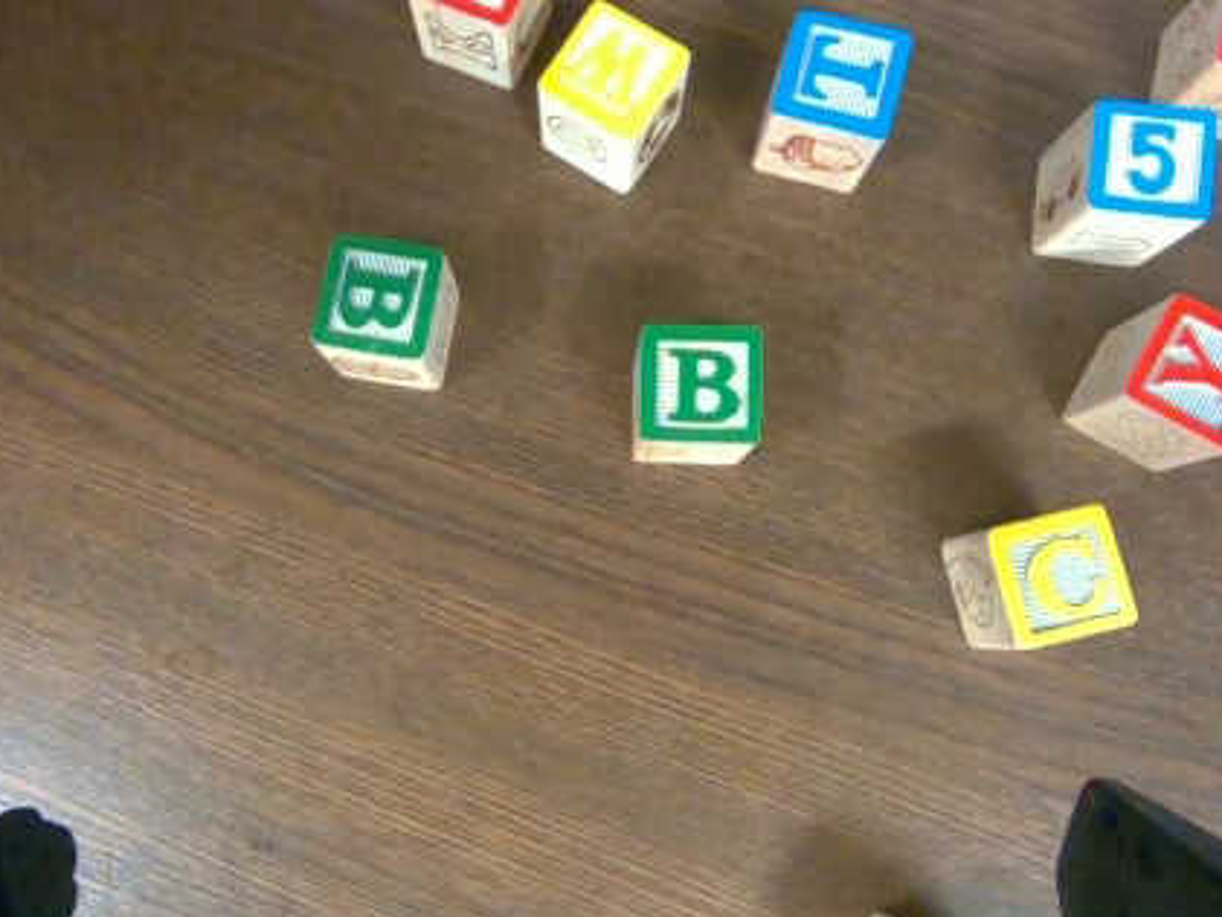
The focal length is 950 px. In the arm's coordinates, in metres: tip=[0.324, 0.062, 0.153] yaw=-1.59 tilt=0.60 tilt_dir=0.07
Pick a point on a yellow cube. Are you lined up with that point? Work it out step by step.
Yellow cube: pixel (1037, 570)
Going straight down, the gripper lands at: (569, 733)
Error right in the image ≈ 0.112 m
Error up in the image ≈ 0.041 m
Image right, in the arm's axes = (cos(yaw), sin(yaw)) = (cos(-1.59), sin(-1.59)) = (-0.019, -1.000)
Image up, in the arm's axes = (-sin(yaw), cos(yaw)) = (1.000, -0.019)
Move = error right × image right + error up × image up = 0.112 × (-0.019, -1.000) + 0.041 × (1.000, -0.019) = (0.039, -0.113) m
New position = tip + move = (0.324, 0.062) + (0.039, -0.113) = (0.363, -0.051) m
Distance to move = √(0.039² + (-0.113)²) = 0.120 m
Lined up (within 0.02 m)? 0.120 ≥ 0.02, so no
